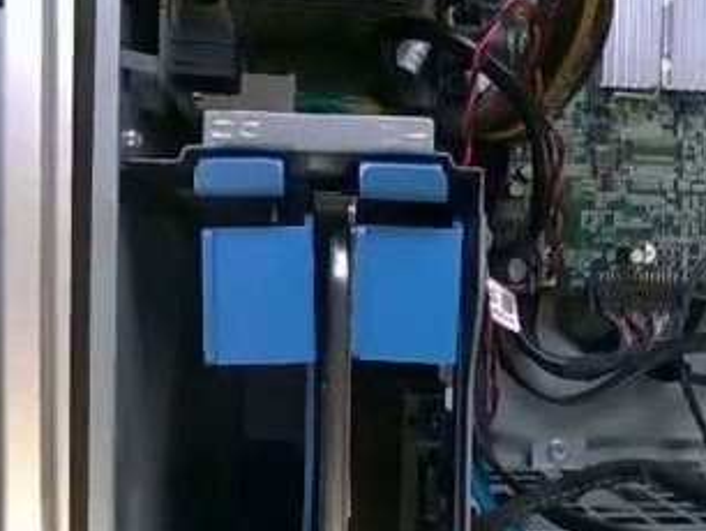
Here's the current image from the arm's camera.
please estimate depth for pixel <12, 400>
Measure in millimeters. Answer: 326mm
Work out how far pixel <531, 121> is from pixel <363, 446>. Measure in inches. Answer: 4.3in
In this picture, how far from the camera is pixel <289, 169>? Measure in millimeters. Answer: 179mm
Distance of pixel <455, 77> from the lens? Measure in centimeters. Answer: 29.4cm
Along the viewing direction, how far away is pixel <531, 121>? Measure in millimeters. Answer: 246mm
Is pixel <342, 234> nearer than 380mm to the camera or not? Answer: yep
